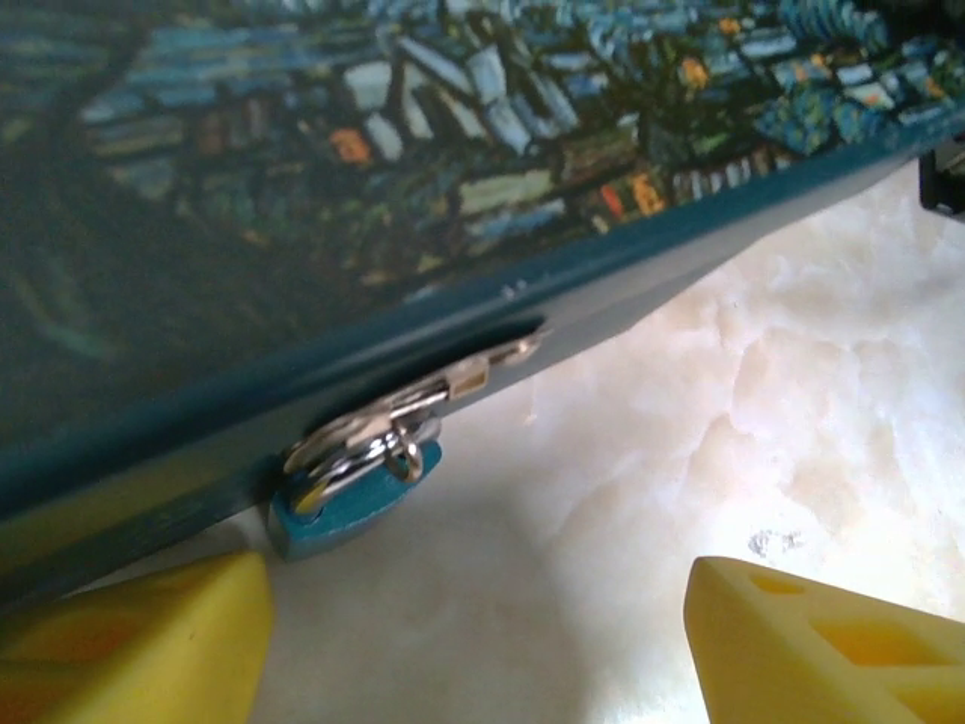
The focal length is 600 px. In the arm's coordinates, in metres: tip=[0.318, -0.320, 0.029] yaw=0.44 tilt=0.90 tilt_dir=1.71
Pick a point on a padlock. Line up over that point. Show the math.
Padlock: pixel (355, 504)
Where the gripper would land: (448, 586)
Error right in the picture ≈ -0.020 m
Error up in the picture ≈ 0.011 m
Picture right, in the arm's axes = (cos(yaw), sin(yaw)) = (cos(0.44), sin(0.44)) = (0.905, 0.426)
Picture up, in the arm's axes = (-sin(yaw), cos(yaw)) = (-0.426, 0.905)
Move = error right * picture right + error up * picture up = -0.020 * (0.905, 0.426) + 0.011 * (-0.426, 0.905) = (-0.023, 0.001) m
Goal = tip + move = (0.318, -0.320) + (-0.023, 0.001) = (0.295, -0.319) m
Distance to move = sqrt((-0.023)^2 + 0.001^2) = 0.023 m
Lined up to begin with (within 0.02 m)? 0.023 >= 0.02, so no
